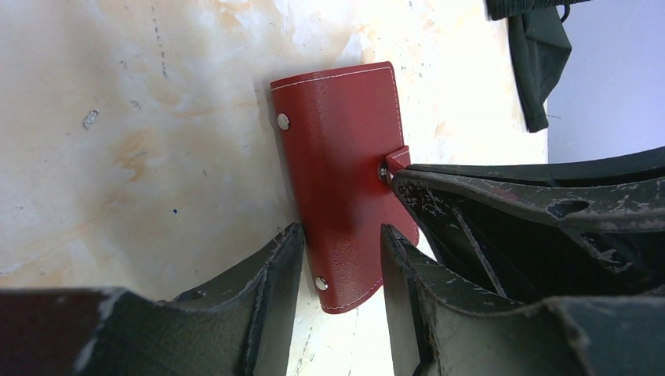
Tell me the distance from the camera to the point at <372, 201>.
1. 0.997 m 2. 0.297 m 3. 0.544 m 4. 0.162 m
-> 4. 0.162 m
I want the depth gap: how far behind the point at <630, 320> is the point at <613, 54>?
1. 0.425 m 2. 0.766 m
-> 1. 0.425 m
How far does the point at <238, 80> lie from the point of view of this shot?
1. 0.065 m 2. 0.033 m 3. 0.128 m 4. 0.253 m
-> 3. 0.128 m
